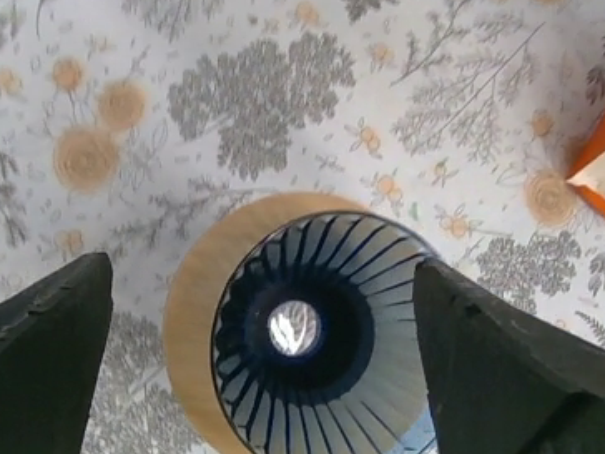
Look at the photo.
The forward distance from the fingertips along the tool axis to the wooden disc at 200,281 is 6.2 cm.
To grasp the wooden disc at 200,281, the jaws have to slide left.
